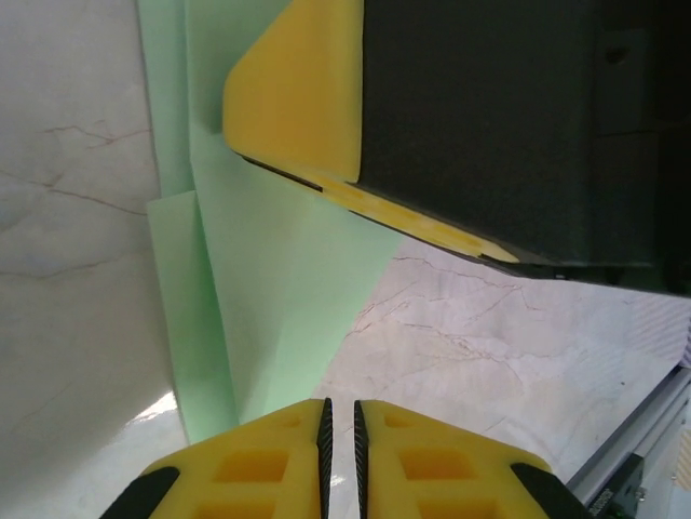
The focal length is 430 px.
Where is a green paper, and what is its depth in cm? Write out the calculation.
Location: (186, 280)
Edge pixels: (166, 321), (218, 312)
Apparent size = sqrt((218 - 166)**2 + (321 - 312)**2) = 53 px
True size ~ 1.3 cm
Depth = focal length * true size / apparent size = 430 * 1.3 / 53 = 10.5 cm
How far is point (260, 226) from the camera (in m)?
0.110
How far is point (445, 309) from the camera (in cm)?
16.9
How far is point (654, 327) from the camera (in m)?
0.388
